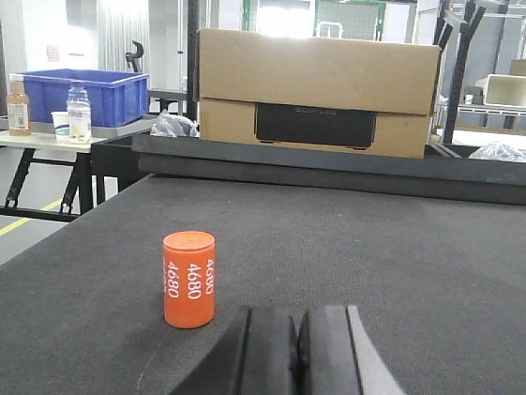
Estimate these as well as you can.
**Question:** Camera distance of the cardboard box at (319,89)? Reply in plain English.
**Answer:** 35.7 inches, roughly.

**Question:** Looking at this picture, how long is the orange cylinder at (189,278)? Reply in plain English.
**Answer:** 3.4 inches end to end.

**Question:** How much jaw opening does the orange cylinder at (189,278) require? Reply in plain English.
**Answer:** Around 1.8 inches, I'd say.

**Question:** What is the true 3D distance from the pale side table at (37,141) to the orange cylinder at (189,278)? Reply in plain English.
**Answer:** Roughly 48.8 inches in a straight line.

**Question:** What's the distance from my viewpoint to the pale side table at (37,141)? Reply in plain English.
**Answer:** Maybe 55.9 inches.

